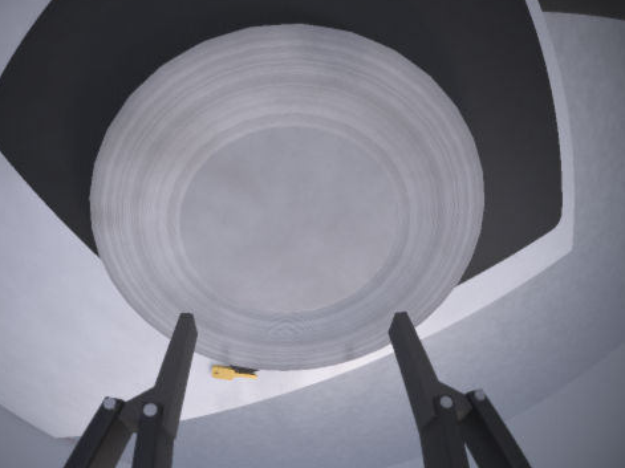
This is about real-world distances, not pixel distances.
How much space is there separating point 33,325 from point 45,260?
11.7 centimetres

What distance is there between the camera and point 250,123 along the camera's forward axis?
0.14 meters

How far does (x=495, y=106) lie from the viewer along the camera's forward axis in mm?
151

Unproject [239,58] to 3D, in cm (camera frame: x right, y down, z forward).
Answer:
(-2.8, -7.4, 11.1)

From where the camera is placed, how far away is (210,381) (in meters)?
0.27

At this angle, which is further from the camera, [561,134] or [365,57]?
[561,134]

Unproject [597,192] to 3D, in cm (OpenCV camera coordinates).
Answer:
(153.4, -25.0, 112.3)

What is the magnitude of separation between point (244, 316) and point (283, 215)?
0.09m

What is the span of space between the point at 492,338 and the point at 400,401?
0.83 metres

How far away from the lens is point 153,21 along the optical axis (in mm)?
109

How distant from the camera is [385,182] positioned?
16.8cm

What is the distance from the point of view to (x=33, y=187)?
140mm

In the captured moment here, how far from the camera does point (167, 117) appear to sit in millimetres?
123

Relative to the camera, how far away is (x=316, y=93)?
132 millimetres

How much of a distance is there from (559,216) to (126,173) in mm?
312
